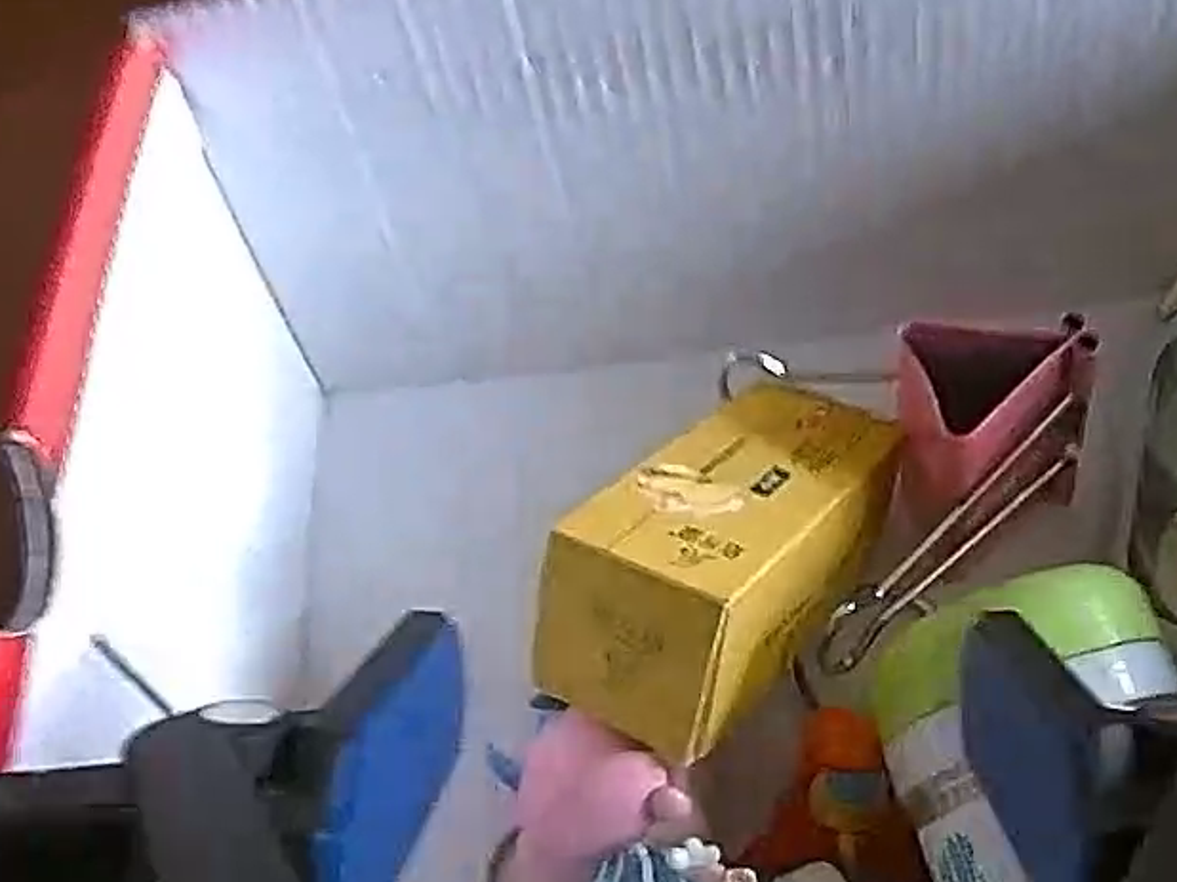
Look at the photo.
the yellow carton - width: 4 centimeters
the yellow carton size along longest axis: 7 centimeters
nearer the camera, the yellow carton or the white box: the yellow carton
